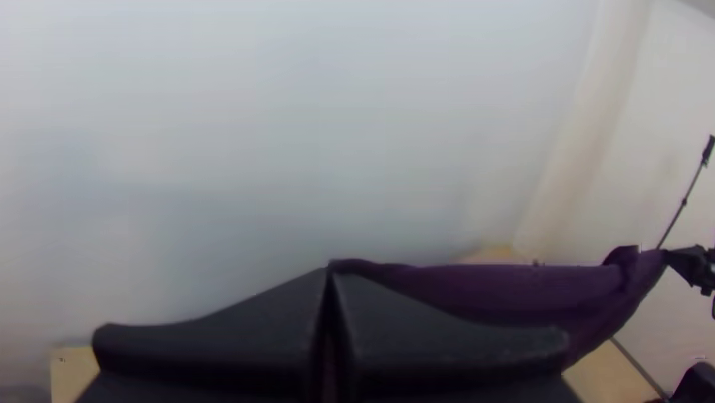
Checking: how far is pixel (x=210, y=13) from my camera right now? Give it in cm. 32.5 centimetres
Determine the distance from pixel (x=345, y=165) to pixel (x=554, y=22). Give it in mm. 654 millimetres
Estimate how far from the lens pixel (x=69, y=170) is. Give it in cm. 32.2 centimetres
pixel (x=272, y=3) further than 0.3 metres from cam Yes
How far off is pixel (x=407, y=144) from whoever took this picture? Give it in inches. 24.8 inches
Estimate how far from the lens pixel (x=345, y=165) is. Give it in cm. 57.9 centimetres
